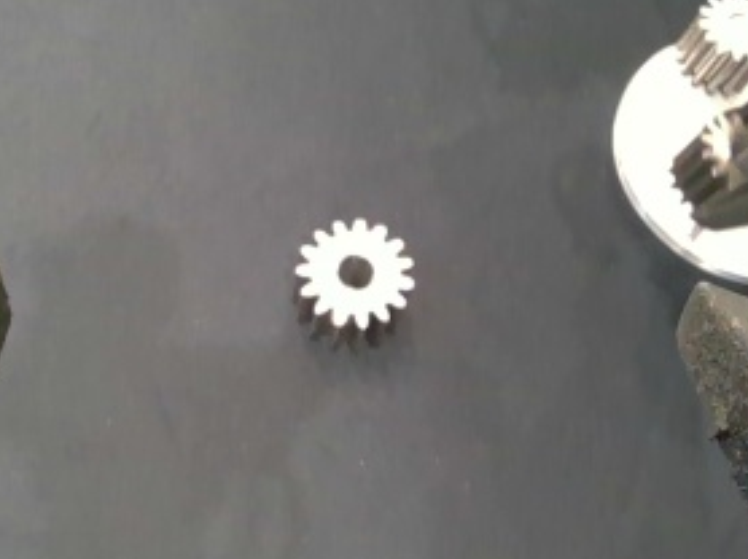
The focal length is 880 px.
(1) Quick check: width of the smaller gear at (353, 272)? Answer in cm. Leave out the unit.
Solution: 4.7
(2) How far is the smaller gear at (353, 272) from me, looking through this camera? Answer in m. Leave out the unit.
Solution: 0.387
